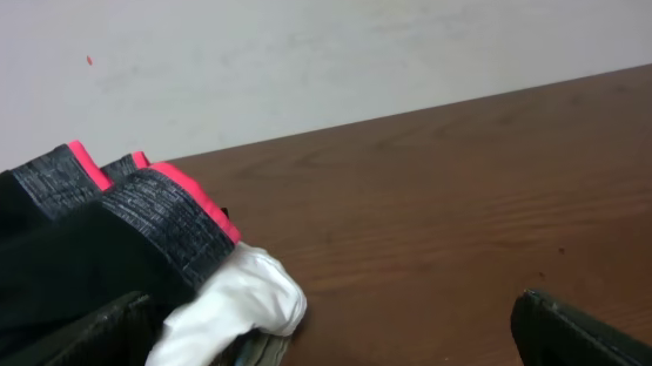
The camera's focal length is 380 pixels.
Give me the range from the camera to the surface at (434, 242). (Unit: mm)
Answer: 363
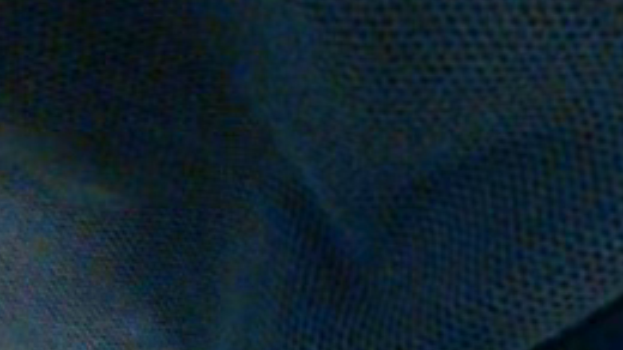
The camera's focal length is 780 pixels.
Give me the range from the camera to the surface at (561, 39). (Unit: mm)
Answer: 60
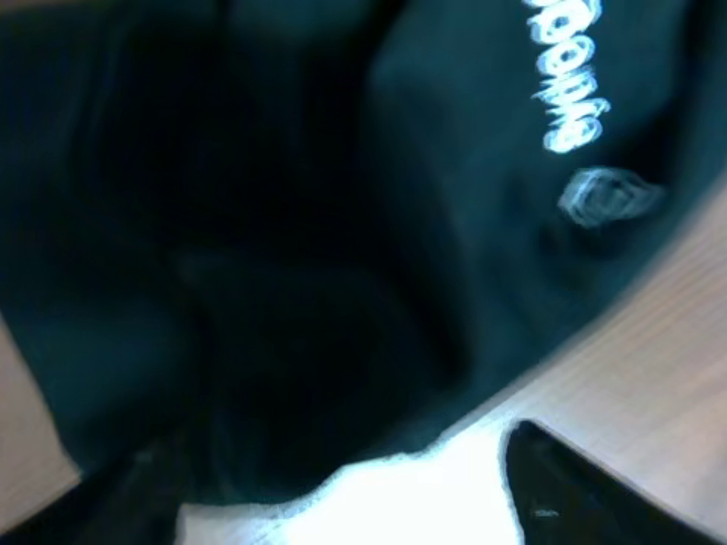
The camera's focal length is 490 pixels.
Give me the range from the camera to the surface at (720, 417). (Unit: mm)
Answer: 205
